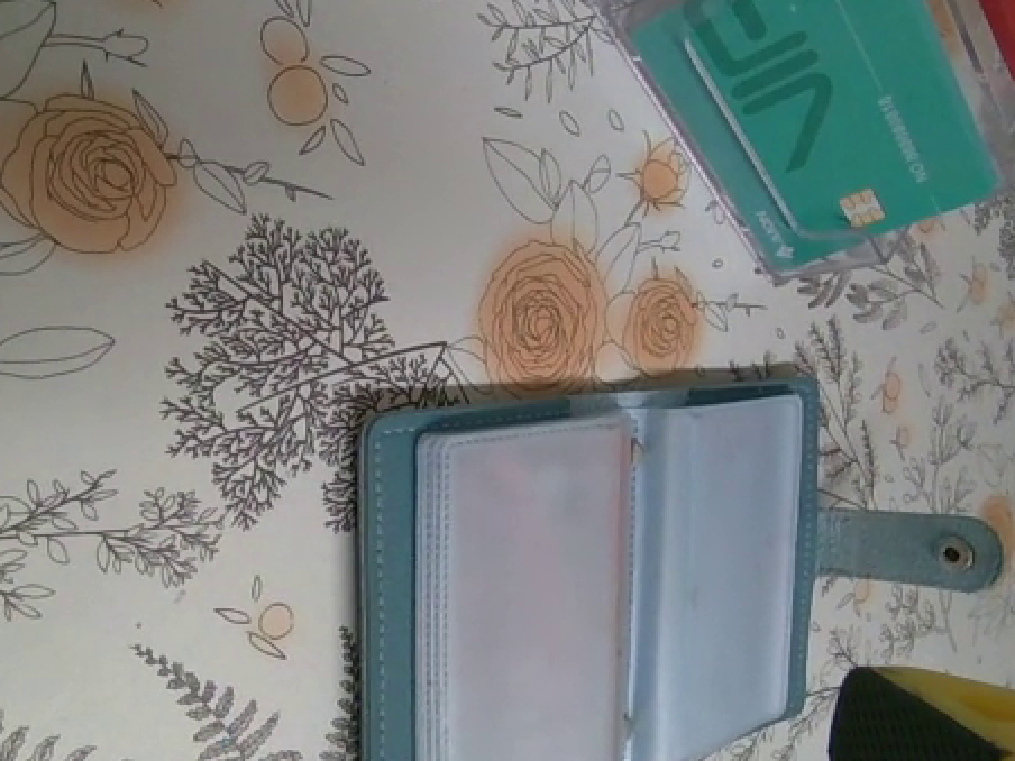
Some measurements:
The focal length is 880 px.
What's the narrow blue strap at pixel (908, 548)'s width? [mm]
20 millimetres
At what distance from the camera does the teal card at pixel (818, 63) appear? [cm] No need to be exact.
20 centimetres
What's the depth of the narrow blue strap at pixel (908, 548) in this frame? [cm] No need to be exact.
25 centimetres
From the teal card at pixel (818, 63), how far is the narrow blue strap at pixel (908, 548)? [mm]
141 millimetres
